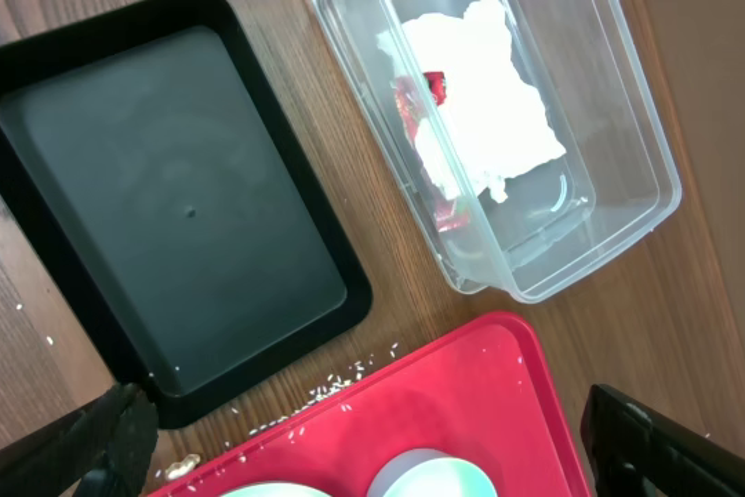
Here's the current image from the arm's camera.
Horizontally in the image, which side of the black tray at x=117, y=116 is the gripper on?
right

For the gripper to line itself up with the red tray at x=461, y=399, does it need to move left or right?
right

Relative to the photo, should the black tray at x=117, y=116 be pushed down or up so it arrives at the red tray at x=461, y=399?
down

